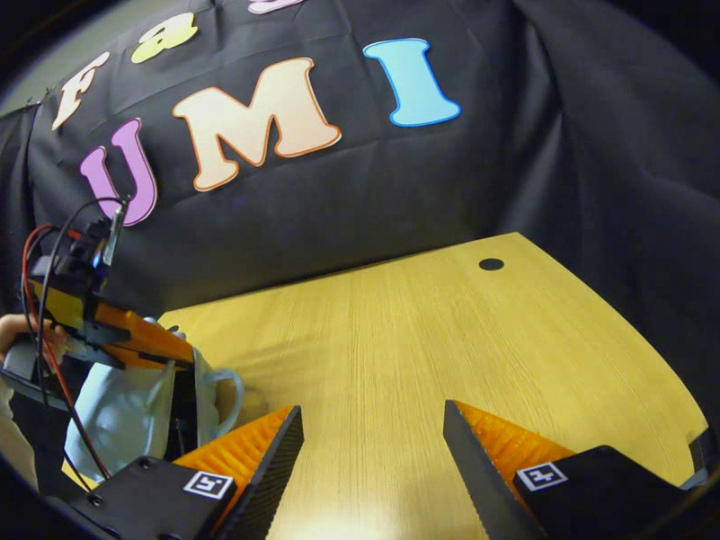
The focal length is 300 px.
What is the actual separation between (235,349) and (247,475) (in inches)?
20.73

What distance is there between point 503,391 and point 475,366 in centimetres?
6.6

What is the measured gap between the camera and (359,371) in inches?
16.63

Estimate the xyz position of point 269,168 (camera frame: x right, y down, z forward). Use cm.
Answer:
(-20.8, -26.7, 60.6)

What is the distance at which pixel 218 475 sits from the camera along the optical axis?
65 mm

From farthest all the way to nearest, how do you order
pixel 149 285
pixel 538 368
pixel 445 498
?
pixel 149 285, pixel 538 368, pixel 445 498

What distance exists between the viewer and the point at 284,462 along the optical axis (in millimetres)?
101

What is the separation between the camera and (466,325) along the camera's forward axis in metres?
0.45

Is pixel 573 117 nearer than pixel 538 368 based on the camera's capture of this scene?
No

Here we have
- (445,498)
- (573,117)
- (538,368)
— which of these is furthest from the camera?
(573,117)

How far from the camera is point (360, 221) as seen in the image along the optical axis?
0.68 metres

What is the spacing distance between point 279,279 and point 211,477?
0.71m

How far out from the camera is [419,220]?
680mm

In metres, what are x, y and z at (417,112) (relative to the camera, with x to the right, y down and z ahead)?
(0.125, -0.408, 0.557)

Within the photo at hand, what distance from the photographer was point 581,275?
0.68 metres

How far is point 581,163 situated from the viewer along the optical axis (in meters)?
0.55

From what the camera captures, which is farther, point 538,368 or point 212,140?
point 212,140

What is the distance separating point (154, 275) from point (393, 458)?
84.2 cm

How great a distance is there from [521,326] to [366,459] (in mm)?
317

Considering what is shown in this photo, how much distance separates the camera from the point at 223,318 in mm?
676

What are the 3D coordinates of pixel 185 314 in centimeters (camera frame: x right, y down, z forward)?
(-52.8, 14.3, 75.0)

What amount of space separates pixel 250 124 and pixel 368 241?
17.27 inches

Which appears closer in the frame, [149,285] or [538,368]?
[538,368]
